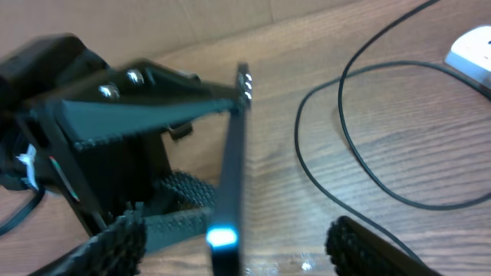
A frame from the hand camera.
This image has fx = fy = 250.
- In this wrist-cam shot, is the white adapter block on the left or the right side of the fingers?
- Right.
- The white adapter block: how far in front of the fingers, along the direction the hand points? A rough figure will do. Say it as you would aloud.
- Two hundred forty millimetres.
